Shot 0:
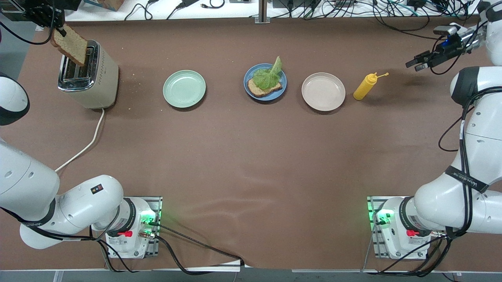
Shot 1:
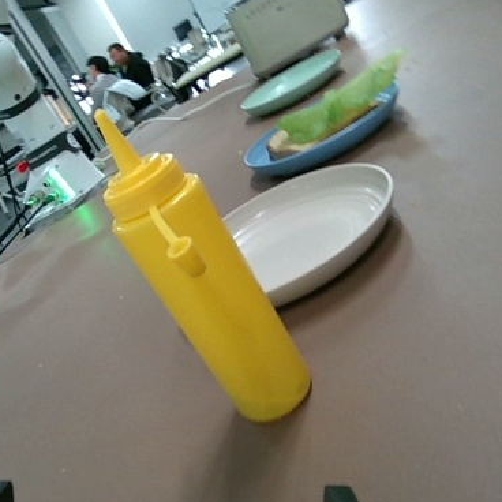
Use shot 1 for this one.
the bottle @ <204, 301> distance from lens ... 260 millimetres
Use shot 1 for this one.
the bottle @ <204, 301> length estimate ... 179 millimetres
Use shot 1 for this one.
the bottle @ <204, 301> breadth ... 47 millimetres
